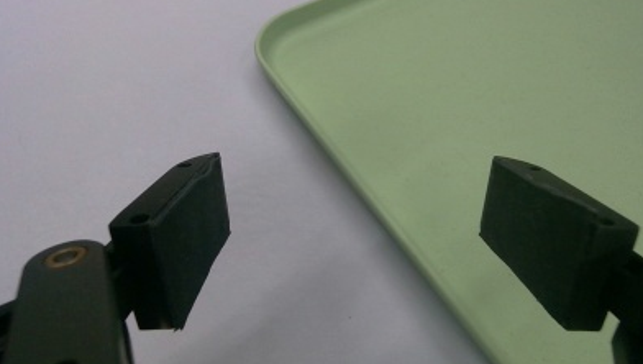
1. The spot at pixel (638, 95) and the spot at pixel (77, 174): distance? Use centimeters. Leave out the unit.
28.3
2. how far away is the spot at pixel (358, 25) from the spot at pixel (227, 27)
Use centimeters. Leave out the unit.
8.5
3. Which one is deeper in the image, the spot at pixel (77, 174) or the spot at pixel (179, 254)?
spot at pixel (77, 174)
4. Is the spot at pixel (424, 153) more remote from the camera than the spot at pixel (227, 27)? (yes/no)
No
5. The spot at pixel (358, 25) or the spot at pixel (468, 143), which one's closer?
spot at pixel (468, 143)
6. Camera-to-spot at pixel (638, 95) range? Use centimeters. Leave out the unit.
17.7
